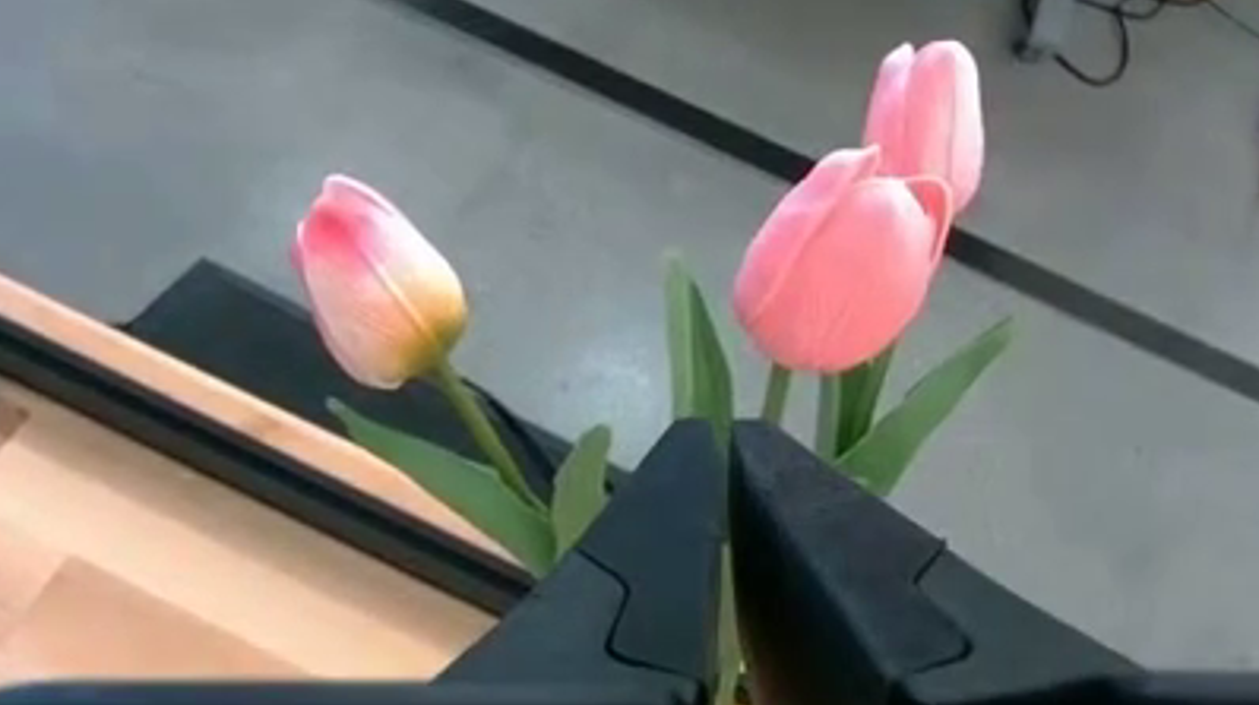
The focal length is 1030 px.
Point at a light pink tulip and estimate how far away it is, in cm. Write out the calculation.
Pixel: (852, 238)
Endpoints: (792, 367), (882, 179)
Span in the image = sqrt((882 - 792)**2 + (367 - 179)**2) = 208 px
Real span ~ 4.0 cm
Depth = focal length * real span / span in the image = 1030 * 4.0 / 208 = 19.8 cm
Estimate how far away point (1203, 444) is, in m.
1.632
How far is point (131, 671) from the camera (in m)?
0.409
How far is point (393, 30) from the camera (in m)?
1.762
